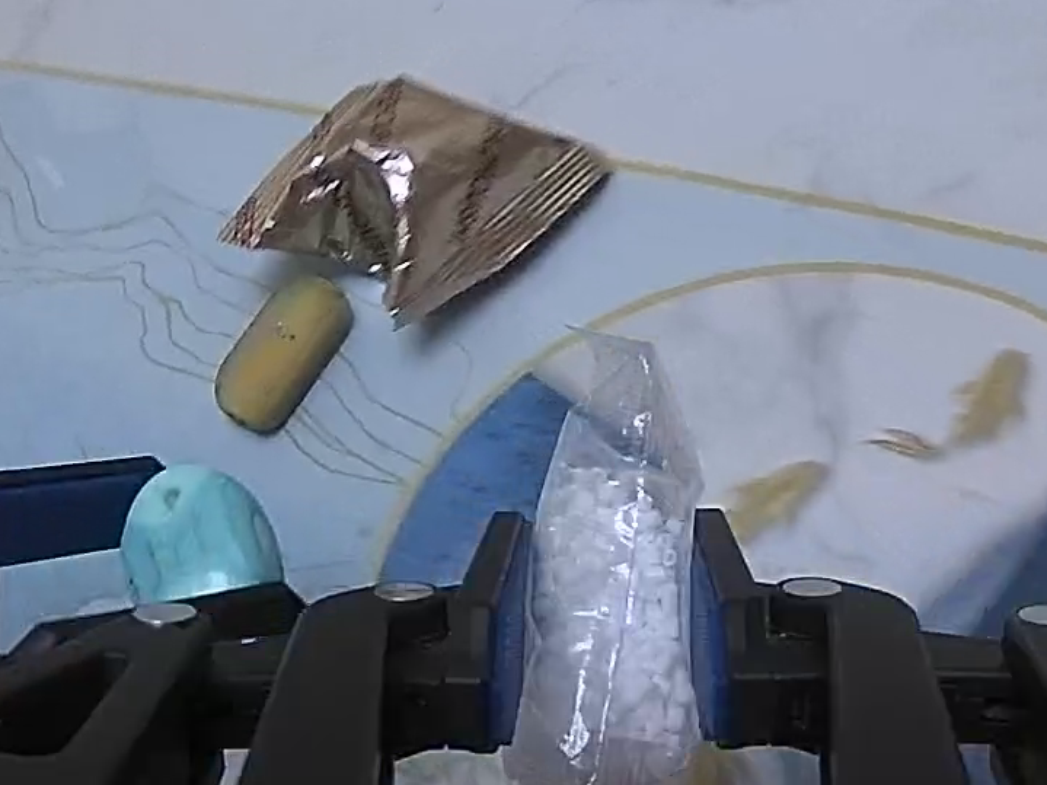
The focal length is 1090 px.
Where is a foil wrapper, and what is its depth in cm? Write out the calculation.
Pixel: (415, 185)
Opposite edges: (380, 278), (461, 100)
Apparent size = √((461 - 380)² + (278 - 100)²) = 196 px
Real size ≈ 6.0 cm
Distance from the camera = focal length × real size / apparent size = 1090 × 6.0 / 196 = 33.4 cm
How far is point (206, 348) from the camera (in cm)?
34.0
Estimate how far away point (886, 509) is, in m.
0.278
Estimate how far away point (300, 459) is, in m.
0.311
